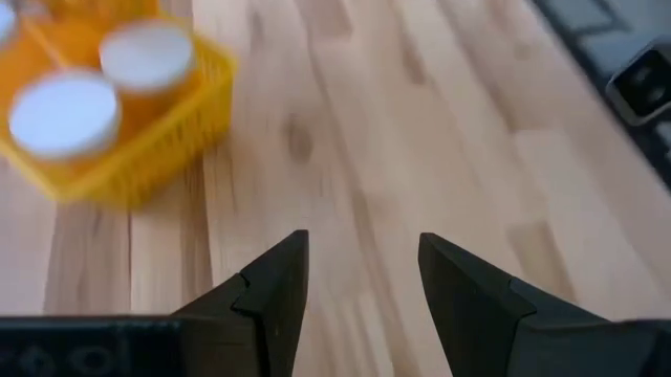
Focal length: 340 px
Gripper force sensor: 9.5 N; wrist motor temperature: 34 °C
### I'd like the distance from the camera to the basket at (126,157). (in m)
Somewhere near 0.161 m.

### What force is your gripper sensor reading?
9.5 N

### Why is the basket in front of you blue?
The basket isn't blue; it's yellow.

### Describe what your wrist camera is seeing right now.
My black gripper fingers are over a light wooden tabletop, with a basket holding white-topped items at the upper left and part of a dark object at the upper right, all somewhat blurry.

